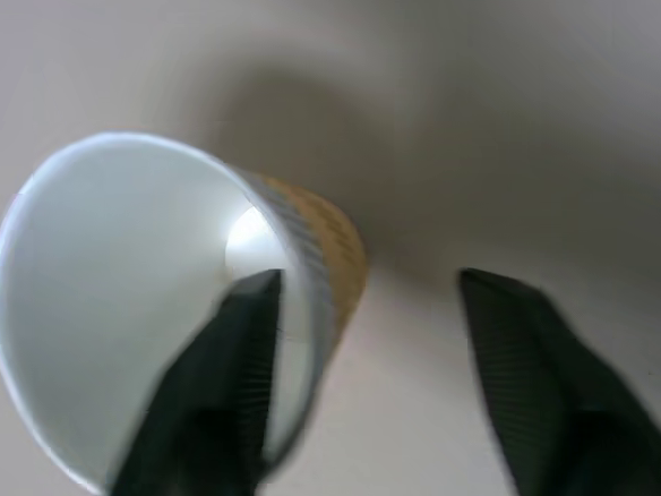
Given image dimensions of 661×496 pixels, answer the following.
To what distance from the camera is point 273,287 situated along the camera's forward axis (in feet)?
0.288

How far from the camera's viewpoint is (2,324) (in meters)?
0.101

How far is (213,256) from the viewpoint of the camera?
16.4cm

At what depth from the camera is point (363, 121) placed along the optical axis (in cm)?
15.5

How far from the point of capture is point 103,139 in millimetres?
92

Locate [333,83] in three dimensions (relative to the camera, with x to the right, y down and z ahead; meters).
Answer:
(0.001, -0.058, 0.158)

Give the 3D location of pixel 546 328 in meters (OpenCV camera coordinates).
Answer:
(0.035, 0.013, 0.072)

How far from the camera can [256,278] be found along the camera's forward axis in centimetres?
9.2

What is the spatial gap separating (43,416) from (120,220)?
0.051 metres

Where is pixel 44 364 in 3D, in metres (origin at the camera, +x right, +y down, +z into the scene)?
(-0.068, 0.028, 0.104)

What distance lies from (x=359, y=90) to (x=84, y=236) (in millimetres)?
99

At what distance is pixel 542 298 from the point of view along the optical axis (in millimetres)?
79

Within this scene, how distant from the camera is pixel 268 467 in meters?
0.079

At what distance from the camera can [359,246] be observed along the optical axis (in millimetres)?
149

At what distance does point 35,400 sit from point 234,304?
0.061m
